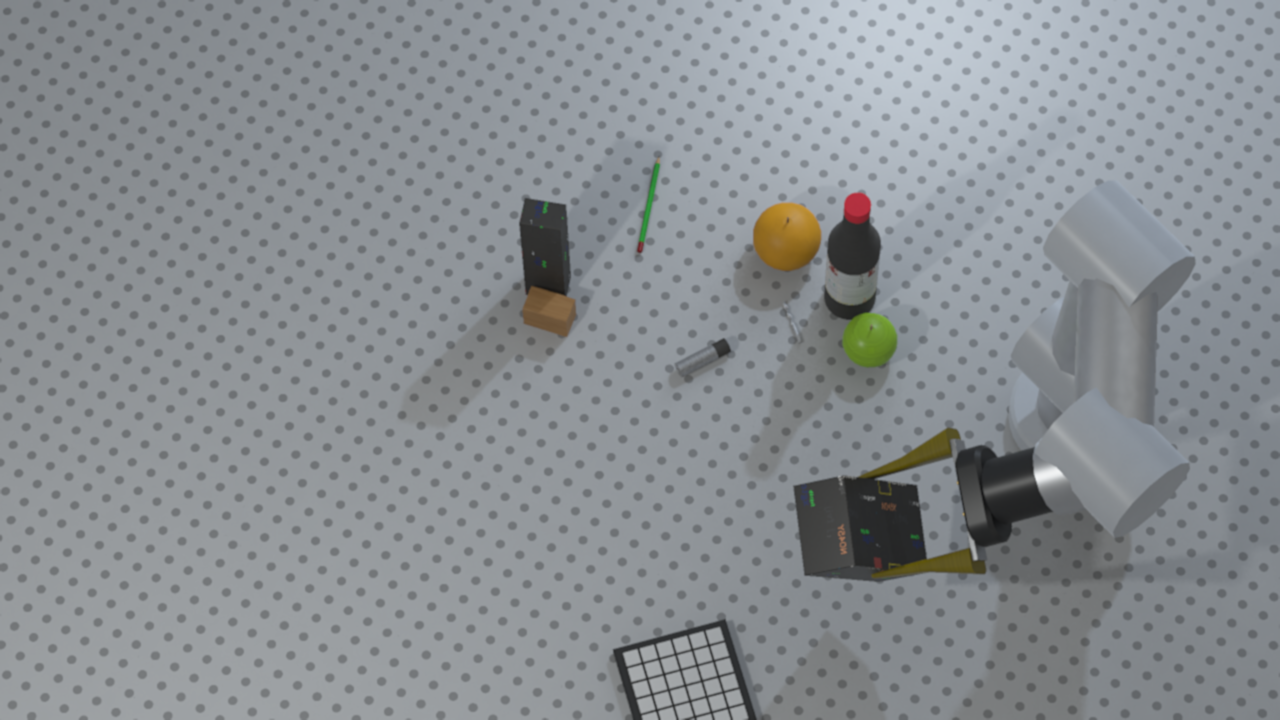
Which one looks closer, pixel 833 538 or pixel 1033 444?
pixel 833 538

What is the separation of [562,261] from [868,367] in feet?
1.214

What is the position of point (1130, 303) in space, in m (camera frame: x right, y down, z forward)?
(0.506, -0.058, 3.905)

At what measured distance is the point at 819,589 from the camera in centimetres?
422.1

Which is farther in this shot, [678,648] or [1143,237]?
[678,648]

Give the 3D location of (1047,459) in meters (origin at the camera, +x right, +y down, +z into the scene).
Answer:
(0.420, 0.103, 3.899)

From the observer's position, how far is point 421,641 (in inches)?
165.38

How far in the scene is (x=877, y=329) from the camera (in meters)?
4.293

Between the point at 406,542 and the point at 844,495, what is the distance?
553mm

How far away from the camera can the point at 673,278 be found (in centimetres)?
438.8

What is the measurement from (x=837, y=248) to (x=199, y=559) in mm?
796

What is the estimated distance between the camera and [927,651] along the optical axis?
4188 millimetres

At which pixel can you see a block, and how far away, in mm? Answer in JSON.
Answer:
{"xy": [549, 311], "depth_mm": 4326}

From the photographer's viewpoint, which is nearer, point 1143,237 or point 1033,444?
point 1143,237

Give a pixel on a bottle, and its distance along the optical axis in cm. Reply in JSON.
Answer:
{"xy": [852, 261], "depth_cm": 423.3}

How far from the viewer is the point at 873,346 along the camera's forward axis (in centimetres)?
428.9

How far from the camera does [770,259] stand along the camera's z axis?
434.7cm

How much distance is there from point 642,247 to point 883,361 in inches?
12.55

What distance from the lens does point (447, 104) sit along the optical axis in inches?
176.79
